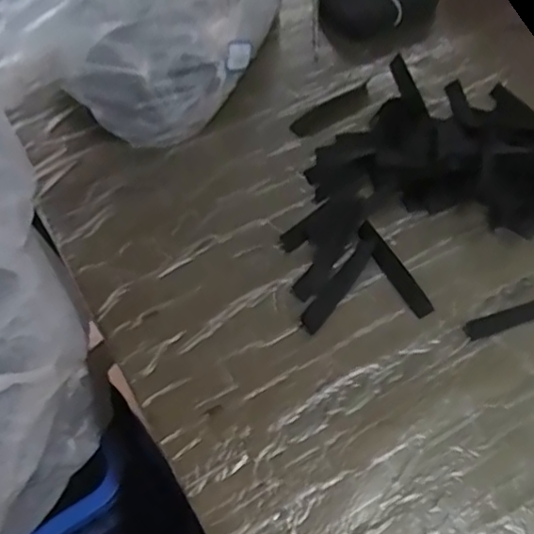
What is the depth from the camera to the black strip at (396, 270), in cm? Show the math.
Edge pixels: (361, 226), (428, 315)
Physical span across the view ≈ 8.7 cm
Span in the image = √((428 − 361)² + (315 − 226)²) = 111 px
Focal length ≈ 590 px
Depth = focal length × physical span ÷ span in the image = 590 × 8.7 ÷ 111 = 46.2 cm
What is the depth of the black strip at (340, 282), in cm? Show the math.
Edge pixels: (371, 243), (304, 329)
Physical span across the view ≈ 8.3 cm
Span in the image = √((371 − 304)² + (329 − 243)²) = 109 px
Depth = focal length × physical span ÷ span in the image = 590 × 8.3 ÷ 109 = 44.9 cm
